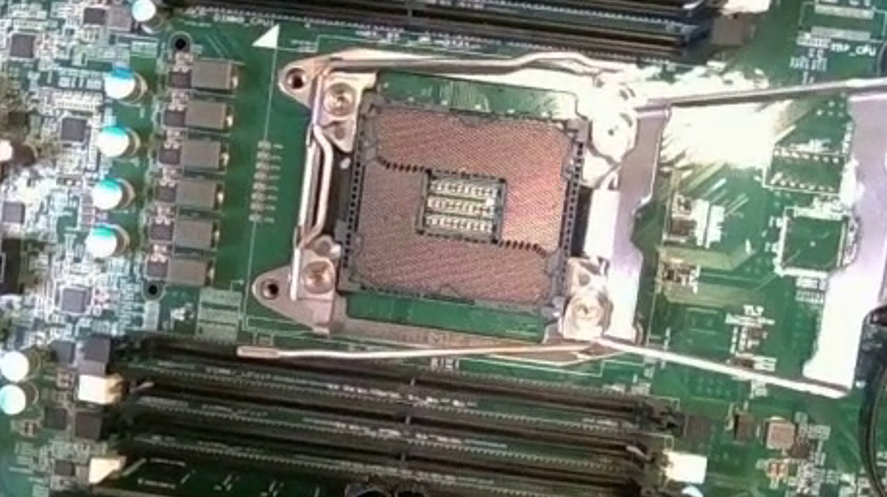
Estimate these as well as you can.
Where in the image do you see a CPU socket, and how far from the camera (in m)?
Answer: x=461, y=205, 0.200 meters
